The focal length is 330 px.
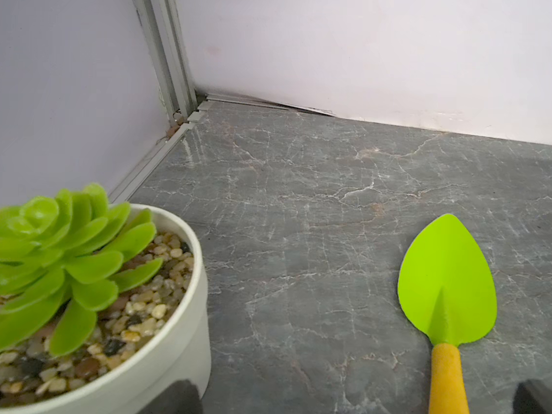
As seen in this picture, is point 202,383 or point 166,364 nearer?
point 166,364

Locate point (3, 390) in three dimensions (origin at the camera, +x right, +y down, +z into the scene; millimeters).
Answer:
(-92, 60, 139)

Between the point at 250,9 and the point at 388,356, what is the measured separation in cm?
37.8

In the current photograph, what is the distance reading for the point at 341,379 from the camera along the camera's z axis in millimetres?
194

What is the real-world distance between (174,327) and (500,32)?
0.427m

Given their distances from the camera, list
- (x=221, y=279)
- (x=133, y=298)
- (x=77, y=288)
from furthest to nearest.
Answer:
(x=221, y=279), (x=133, y=298), (x=77, y=288)

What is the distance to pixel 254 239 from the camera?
28.0 centimetres

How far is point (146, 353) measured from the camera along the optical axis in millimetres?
129

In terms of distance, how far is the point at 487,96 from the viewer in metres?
0.378

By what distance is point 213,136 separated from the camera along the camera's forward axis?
1.300 feet

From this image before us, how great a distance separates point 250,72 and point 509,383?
41.5 cm

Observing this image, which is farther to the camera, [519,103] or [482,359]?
[519,103]

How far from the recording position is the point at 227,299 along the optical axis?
9.54 inches

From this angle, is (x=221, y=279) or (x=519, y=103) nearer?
(x=221, y=279)

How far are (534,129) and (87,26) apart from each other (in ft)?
1.688

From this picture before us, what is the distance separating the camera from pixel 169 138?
0.423 metres

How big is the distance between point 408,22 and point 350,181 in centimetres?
19.6

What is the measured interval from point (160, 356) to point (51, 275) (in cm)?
4.6

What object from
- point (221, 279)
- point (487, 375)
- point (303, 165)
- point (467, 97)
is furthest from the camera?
point (467, 97)

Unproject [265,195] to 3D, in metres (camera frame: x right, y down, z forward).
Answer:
(-0.006, -0.010, 0.319)

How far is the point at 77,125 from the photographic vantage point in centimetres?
34.4

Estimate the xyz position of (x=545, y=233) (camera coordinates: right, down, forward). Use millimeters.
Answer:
(245, 22, 254)

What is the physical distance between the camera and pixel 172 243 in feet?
0.567
